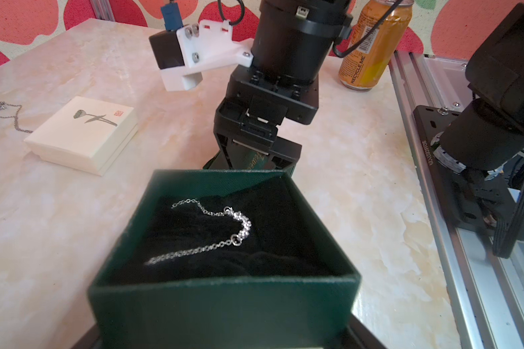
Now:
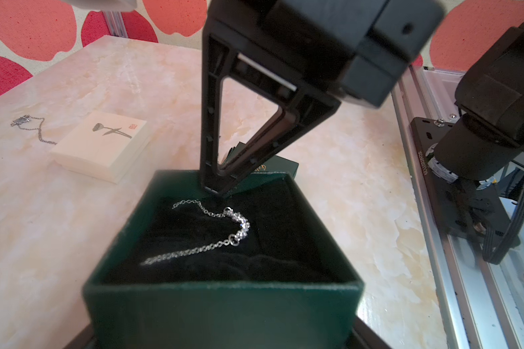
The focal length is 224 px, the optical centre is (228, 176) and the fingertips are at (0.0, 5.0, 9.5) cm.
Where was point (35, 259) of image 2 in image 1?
[8, 260]
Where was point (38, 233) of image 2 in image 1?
[12, 230]
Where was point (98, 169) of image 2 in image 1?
[81, 160]
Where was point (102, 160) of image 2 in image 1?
[84, 150]
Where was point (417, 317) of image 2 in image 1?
[428, 317]
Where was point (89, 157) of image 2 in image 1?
[69, 147]
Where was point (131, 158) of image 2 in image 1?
[117, 148]
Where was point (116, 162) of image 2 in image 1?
[100, 151]
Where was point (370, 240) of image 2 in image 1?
[376, 234]
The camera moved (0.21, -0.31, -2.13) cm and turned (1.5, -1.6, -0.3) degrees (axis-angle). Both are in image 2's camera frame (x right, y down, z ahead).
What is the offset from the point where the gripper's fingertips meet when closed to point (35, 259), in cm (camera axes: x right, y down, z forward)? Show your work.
Match in image 1: (8, 260)
Lens distortion: small
Corrected for the turn = (8, 260) rotated by (-1.5, 1.6, 0.3) degrees = (17, 263)
Parallax in x = 17 - 35 = -18 px
Pixels from centre = 17 - 228 = -211 px
Depth = (focal length * move right - pixels from centre * move ahead) / parallax = (224 * 0.21 - (-211) * (-2.13)) / (-18) = (47.04 - 449.43) / (-18) = -402.39 / (-18) = 22.4 cm
Right of the camera ≈ -19.3 cm
Down from the camera ≈ 7.8 cm
From the fingertips = (right, down, depth) - fingertips = (-19.3, 7.8, 22.4) - (0.0, 5.0, 9.5) = (-19.3, 2.8, 12.9) cm
Between the fingers? no
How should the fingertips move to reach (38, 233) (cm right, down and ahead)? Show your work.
Match in image 1: (12, 230)
Lens distortion: small
Corrected for the turn = (12, 230) rotated by (-1.5, 1.6, 0.3) degrees = (22, 234)
Parallax in x = 22 - 38 = -16 px
Pixels from centre = 22 - 228 = -206 px
Depth = (focal length * move right - pixels from centre * move ahead) / parallax = (224 * 0.21 - (-206) * (-2.13)) / (-16) = (47.04 - 438.78) / (-16) = -391.74 / (-16) = 24.5 cm
Right of the camera ≈ -20.7 cm
Down from the camera ≈ 5.8 cm
From the fingertips = (right, down, depth) - fingertips = (-20.7, 5.8, 24.5) - (0.0, 5.0, 9.5) = (-20.7, 0.8, 15.0) cm
Between the fingers? no
